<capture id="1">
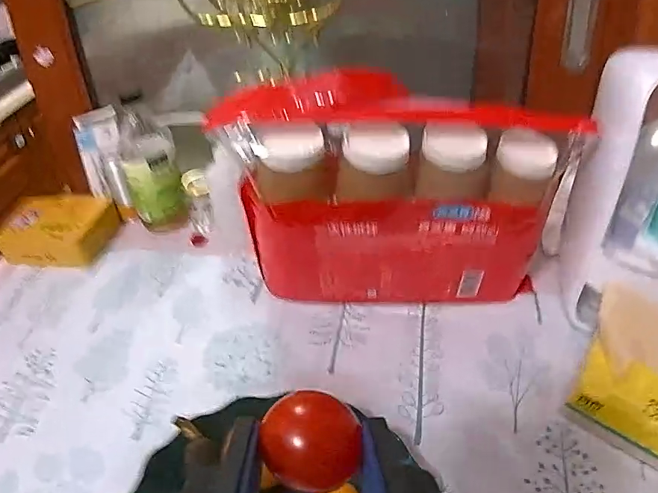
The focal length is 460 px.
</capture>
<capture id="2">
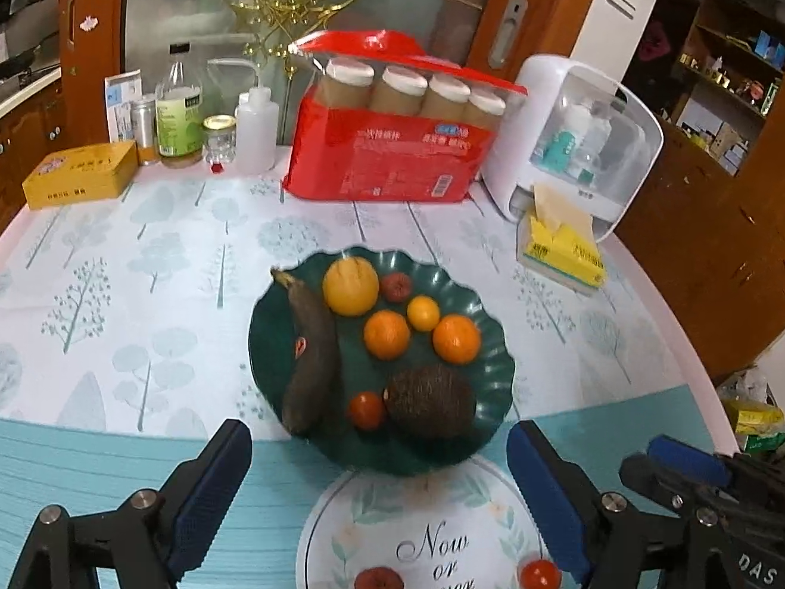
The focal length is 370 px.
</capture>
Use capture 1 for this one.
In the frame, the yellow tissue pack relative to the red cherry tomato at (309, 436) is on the right.
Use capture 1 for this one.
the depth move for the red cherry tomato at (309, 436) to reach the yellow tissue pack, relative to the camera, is farther
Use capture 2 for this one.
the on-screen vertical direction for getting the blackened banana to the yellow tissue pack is up
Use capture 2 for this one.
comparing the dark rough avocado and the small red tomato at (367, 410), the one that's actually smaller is the small red tomato.
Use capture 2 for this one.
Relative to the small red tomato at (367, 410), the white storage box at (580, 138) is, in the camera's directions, 362 mm right, 389 mm up and 229 mm forward.
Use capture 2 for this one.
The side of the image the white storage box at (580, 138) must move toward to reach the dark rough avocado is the left.
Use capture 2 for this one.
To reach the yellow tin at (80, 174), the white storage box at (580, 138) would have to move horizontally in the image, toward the left.
